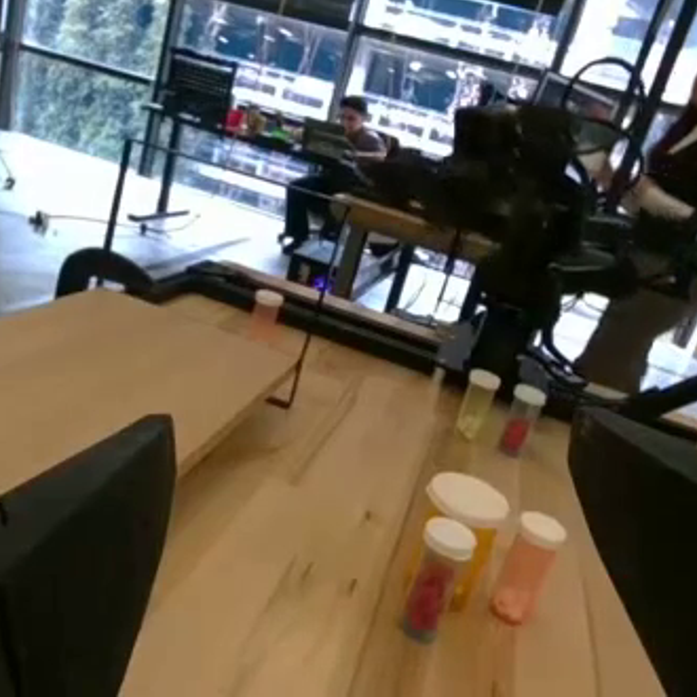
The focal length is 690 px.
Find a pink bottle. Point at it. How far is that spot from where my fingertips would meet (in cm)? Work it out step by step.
Where the fingertips would meet: pixel (372, 443), depth: about 11.0 cm
Pink bottle: pixel (539, 539), depth: about 38.1 cm
Ahead = object depth - fingertip depth = 38.1 - 11.0 = 27.1 cm
Right of the fingertips: about 11.9 cm
Down from the fingertips: about 10.1 cm
Distance = sqrt(ahead^2 + right^2 + down^2) = sqrt(27.1^2 + 11.9^2 + 10.1^2) = 31.3 cm
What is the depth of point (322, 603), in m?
0.37
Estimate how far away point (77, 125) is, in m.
4.03
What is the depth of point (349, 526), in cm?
44.3
